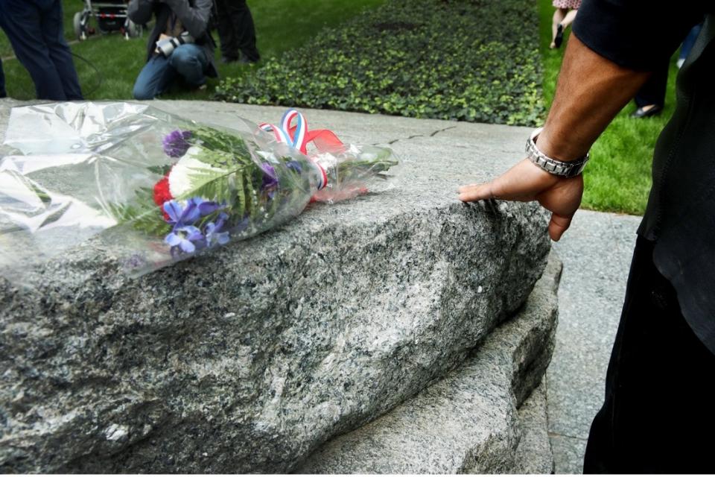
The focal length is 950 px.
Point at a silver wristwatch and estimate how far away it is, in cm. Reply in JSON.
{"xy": [553, 162], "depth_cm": 108.4}
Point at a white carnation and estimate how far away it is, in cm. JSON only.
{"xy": [187, 172], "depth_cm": 104.0}
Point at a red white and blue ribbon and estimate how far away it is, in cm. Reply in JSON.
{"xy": [296, 136], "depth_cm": 125.0}
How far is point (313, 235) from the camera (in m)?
1.129
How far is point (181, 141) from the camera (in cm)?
109.9
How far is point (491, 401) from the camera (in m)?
1.280
